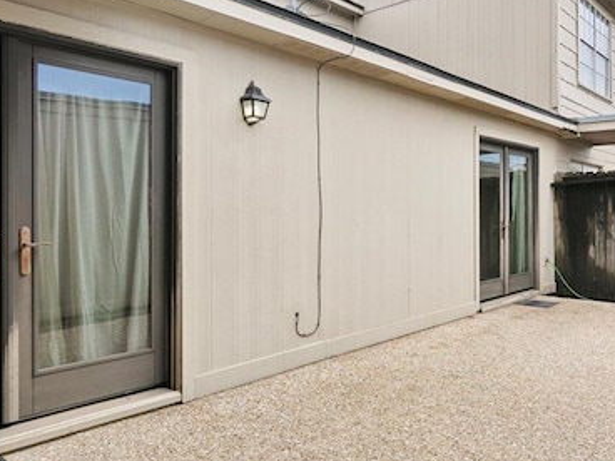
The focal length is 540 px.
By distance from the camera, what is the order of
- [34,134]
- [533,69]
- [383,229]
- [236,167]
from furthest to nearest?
1. [533,69]
2. [383,229]
3. [236,167]
4. [34,134]

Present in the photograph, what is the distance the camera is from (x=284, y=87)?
397 centimetres

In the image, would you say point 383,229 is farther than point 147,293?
Yes

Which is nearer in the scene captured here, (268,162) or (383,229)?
(268,162)

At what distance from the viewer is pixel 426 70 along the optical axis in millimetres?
4764

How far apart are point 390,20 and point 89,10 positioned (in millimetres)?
6860

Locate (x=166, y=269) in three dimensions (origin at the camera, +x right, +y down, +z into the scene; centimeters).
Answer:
(-84, 24, 344)

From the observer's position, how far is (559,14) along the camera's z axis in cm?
735

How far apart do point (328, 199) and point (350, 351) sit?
127cm

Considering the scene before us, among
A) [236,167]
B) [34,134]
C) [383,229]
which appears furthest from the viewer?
[383,229]

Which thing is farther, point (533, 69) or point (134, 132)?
point (533, 69)

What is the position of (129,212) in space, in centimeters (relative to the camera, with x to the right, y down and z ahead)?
(-102, -11, 333)

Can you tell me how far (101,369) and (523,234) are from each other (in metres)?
5.34

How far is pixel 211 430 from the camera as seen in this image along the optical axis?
2.95 meters

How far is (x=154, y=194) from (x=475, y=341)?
117 inches

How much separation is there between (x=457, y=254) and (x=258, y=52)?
3.06 m

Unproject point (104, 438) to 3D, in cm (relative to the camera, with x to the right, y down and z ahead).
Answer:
(-99, 104, 289)

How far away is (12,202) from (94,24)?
1.04 m

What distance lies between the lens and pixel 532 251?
684cm

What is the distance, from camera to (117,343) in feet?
10.8

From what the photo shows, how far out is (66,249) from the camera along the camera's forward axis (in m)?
3.10

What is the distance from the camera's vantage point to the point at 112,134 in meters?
3.27

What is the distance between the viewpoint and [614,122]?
22.2 ft
